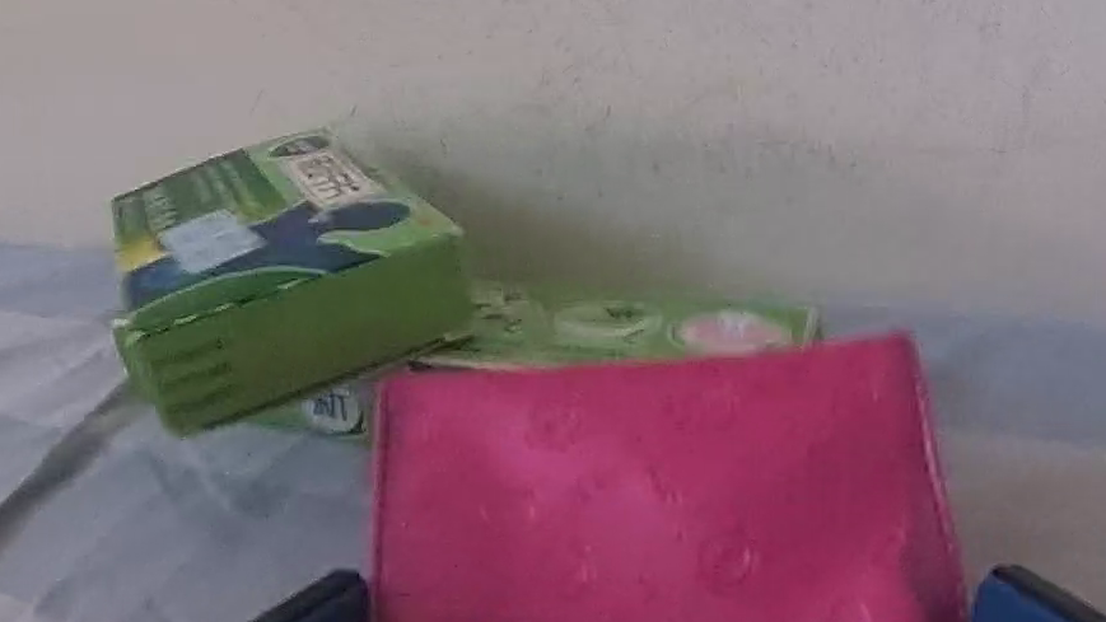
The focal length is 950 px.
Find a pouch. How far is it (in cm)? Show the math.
Pixel: (666, 542)
Opposite edges: (371, 587), (957, 540)
Apparent span = √((957 − 371)² + (587 − 540)²) = 588 px
Physical span ≈ 8.6 cm
Distance = focal length × physical span / apparent span = 950 × 8.6 / 588 = 13.9 cm
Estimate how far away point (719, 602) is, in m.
0.131
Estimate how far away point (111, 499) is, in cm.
20.6
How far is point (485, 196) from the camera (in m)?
0.299
